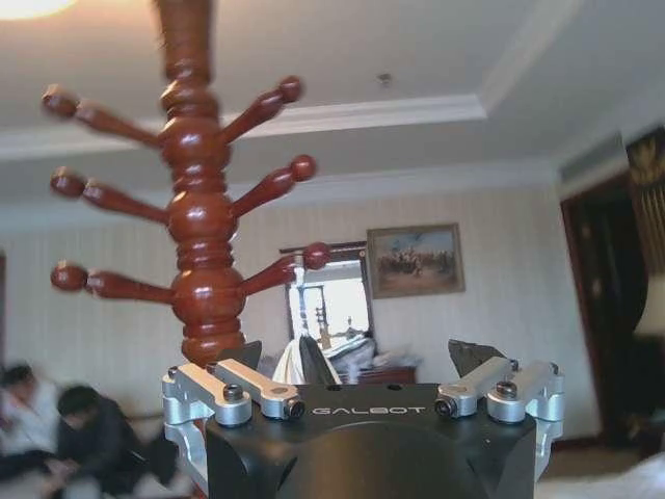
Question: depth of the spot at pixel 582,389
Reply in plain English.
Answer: The depth is 3.46 metres.

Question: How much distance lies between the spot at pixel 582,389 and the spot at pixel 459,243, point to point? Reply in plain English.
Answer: roughly 1.61 metres

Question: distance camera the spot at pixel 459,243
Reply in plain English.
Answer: 3.62 metres, roughly.

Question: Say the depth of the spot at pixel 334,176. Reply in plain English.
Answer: About 3.60 metres.

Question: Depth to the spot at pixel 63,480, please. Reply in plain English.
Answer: Maybe 2.31 metres.

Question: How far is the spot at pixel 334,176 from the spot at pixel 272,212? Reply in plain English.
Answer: Looks like 0.63 metres.

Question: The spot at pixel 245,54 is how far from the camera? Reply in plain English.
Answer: It's about 2.06 metres away.

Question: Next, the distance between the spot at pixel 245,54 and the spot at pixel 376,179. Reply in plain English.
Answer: About 1.86 metres, straight-line.

